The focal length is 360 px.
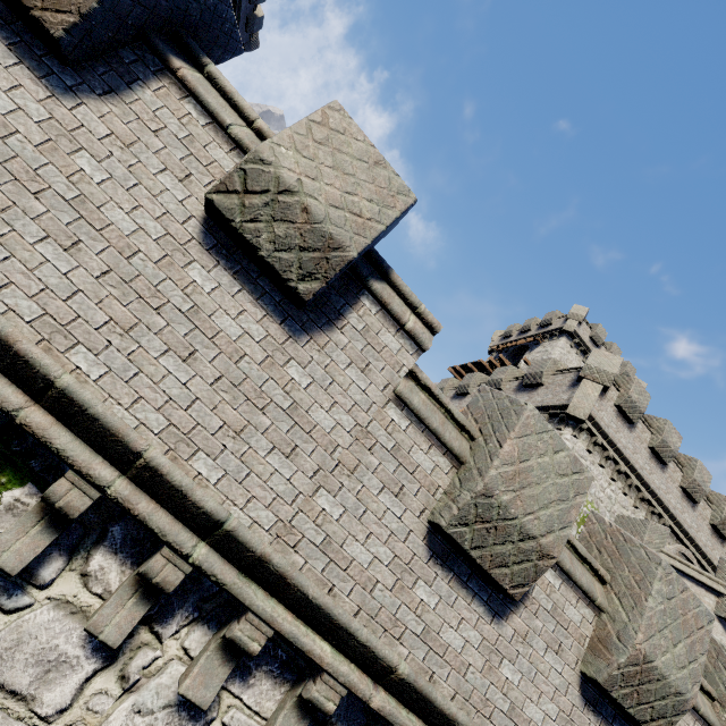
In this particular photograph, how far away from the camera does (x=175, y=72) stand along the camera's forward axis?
3.65 meters

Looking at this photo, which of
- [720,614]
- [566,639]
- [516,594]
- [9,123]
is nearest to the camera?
[9,123]

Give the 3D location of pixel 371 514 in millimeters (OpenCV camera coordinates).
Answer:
(90, 1604, 3846)

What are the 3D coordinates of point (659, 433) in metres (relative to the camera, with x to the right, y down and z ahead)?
(14.80, 3.54, 18.11)

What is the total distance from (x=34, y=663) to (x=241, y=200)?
4.30 meters

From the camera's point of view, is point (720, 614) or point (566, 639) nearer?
point (566, 639)

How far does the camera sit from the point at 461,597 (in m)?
4.12

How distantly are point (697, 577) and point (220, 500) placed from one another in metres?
18.8

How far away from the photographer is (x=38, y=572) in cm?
307

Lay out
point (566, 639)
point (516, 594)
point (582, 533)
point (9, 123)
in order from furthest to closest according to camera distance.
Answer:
point (582, 533), point (566, 639), point (516, 594), point (9, 123)

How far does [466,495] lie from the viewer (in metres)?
3.91

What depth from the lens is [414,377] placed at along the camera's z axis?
4.38 meters

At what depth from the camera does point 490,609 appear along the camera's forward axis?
13.9 ft

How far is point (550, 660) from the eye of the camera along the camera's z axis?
4477 millimetres

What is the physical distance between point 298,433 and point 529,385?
19591 millimetres

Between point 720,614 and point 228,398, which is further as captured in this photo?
point 720,614

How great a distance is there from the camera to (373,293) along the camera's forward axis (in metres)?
4.18

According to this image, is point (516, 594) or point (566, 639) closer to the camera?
point (516, 594)

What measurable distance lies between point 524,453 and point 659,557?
2797 millimetres

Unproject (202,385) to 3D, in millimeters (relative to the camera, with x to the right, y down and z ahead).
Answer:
(-1482, 204, 3352)

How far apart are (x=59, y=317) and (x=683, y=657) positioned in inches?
316

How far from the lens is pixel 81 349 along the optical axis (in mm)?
3021

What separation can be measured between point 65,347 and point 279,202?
222 cm
